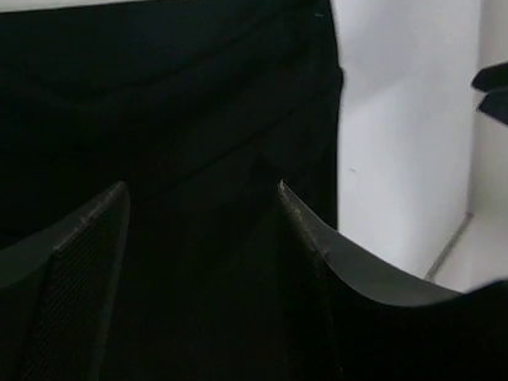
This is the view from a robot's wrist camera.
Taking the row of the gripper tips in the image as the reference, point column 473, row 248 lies below it.
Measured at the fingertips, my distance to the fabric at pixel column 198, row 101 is 11.7 cm.
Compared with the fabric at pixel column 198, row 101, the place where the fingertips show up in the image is lower.
